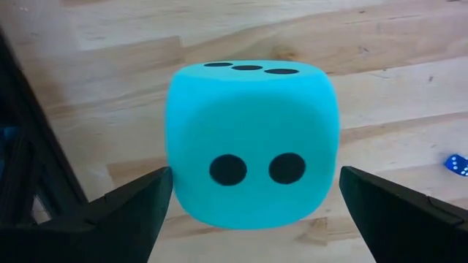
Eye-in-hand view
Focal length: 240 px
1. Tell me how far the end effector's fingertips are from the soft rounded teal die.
23 mm
